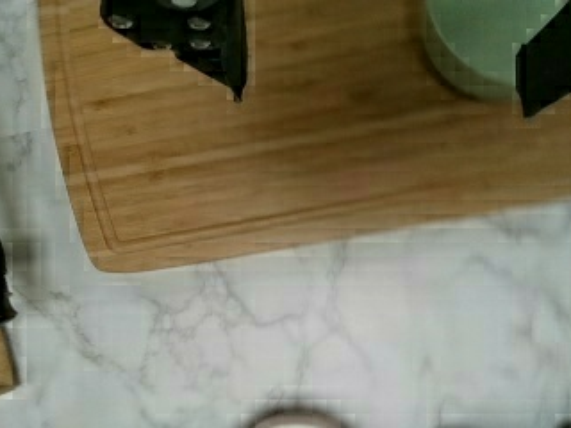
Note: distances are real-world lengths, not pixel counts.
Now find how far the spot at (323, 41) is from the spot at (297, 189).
~0.110 meters

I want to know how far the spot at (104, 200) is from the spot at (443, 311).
~0.256 meters

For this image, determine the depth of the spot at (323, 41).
~0.399 meters

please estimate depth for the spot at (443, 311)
~0.394 meters

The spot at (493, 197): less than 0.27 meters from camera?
No

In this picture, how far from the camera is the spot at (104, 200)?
~0.398 meters

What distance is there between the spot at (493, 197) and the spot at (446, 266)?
~0.058 meters

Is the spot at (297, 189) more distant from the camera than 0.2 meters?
Yes

